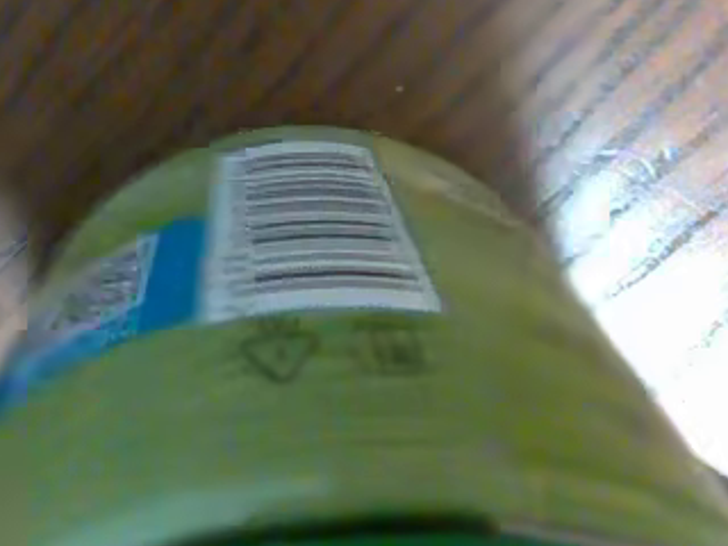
Input: Distance of point x=331, y=146 from the lens?
Output: 8.5 cm.
Input: Is the gap between the camera and point x=171, y=192 smaller than 10 cm?
Output: Yes.
Input: Determine whether point x=574, y=114 is located at a distance greater than 4 cm from the camera.
Output: Yes.
Input: what is distance of point x=467, y=62 to the camera
Output: 8.6 cm.
Input: What's the z-distance of point x=21, y=94 from the camera?
Output: 8.1 cm.
